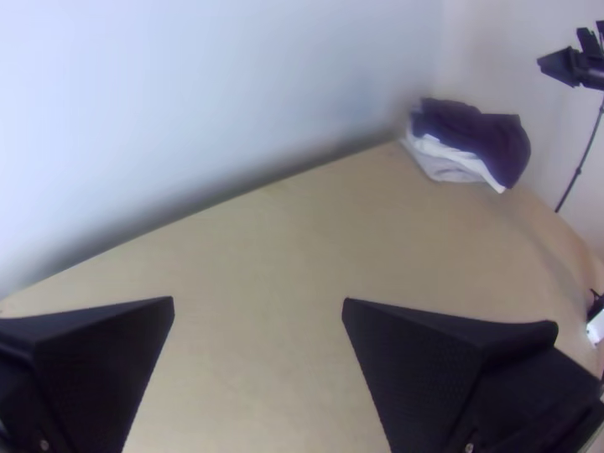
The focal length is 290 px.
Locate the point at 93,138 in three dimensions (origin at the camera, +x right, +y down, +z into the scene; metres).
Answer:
(-0.403, -0.179, 0.443)

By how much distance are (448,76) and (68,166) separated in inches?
51.02

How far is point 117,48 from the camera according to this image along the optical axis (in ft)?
1.21

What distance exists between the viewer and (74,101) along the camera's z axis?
0.38 m

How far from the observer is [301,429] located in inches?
9.90

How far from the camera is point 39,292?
1.054ft

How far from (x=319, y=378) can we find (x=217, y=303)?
0.530 feet

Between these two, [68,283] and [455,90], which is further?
[455,90]

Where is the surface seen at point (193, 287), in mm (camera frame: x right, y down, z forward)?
(-147, 84, 369)

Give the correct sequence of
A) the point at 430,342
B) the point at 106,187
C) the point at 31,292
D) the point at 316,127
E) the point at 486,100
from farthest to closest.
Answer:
1. the point at 486,100
2. the point at 316,127
3. the point at 106,187
4. the point at 31,292
5. the point at 430,342

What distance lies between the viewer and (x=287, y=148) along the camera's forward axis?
2.504 ft

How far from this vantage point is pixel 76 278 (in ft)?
1.16

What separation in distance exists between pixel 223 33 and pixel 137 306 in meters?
0.58

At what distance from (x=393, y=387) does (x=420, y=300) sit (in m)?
0.34

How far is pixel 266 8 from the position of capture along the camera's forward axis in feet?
1.59

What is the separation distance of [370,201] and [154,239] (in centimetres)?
38.1

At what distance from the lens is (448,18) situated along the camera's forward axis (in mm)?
793

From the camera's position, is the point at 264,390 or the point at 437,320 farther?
the point at 264,390

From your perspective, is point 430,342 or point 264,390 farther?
point 264,390

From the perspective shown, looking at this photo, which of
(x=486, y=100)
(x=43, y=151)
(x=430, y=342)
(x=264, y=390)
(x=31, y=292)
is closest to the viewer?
(x=430, y=342)

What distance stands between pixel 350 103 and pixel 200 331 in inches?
29.04

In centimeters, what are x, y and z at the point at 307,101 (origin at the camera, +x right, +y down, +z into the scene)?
(2.2, -32.5, 70.9)

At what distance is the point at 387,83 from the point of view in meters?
0.84
